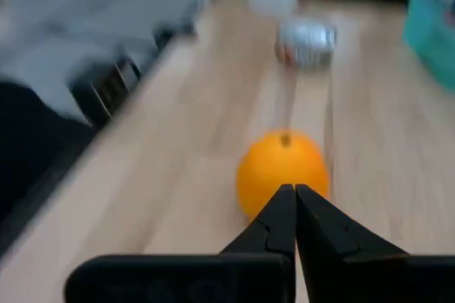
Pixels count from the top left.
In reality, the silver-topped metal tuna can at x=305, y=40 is 7.7 centimeters wide.
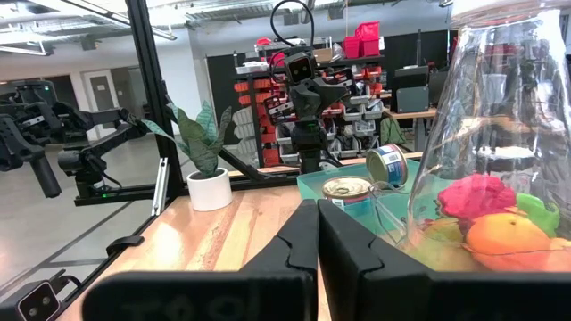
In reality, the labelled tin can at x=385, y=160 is 7.1 centimeters wide.
